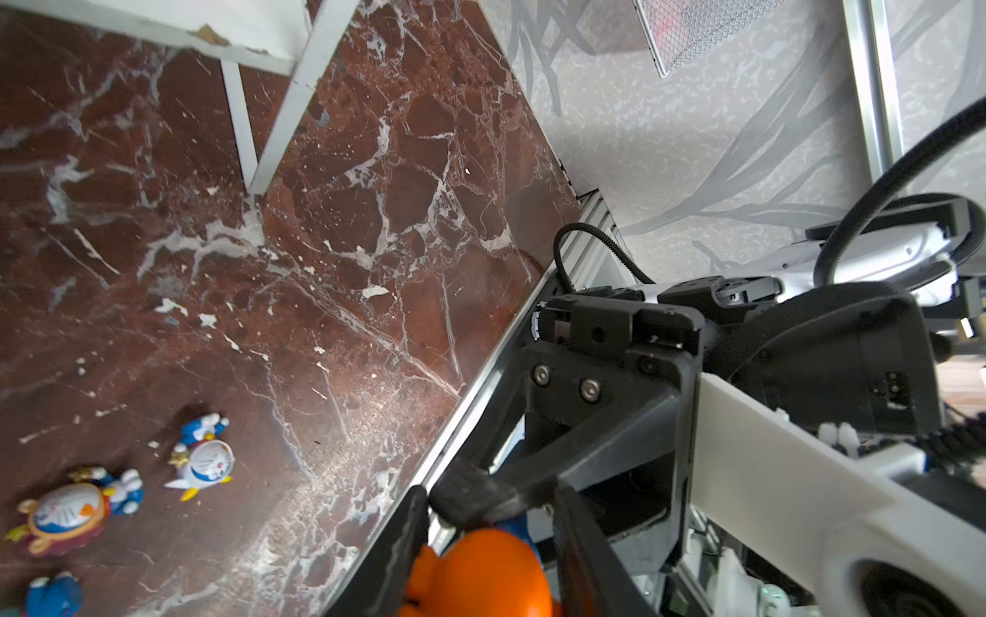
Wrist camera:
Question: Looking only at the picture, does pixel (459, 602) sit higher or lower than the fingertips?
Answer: lower

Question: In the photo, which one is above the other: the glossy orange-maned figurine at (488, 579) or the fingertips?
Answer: the fingertips

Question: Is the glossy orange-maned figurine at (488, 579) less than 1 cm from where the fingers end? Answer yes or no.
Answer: no

